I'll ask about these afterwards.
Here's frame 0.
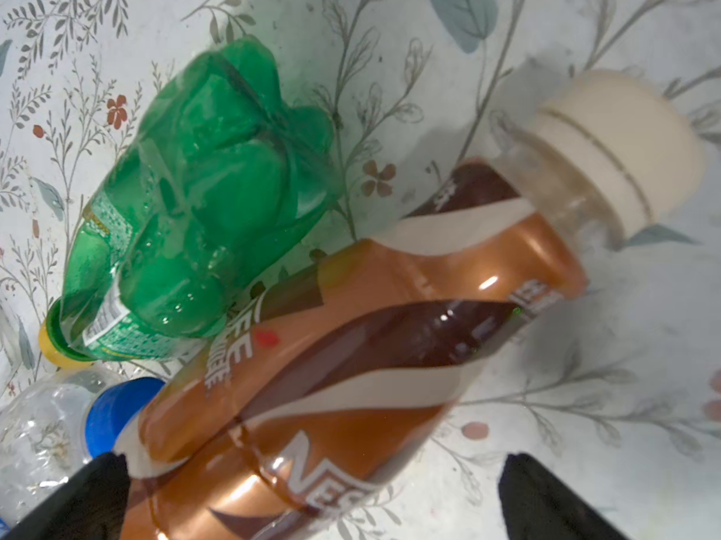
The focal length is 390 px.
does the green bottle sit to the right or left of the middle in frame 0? Left
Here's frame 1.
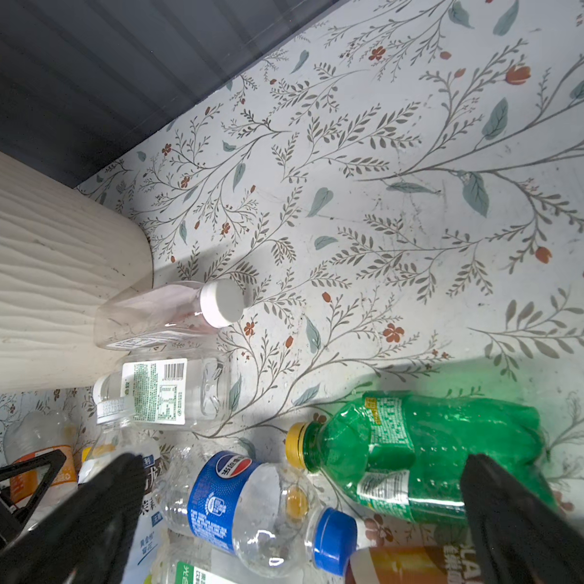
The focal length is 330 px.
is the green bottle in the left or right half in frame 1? Right
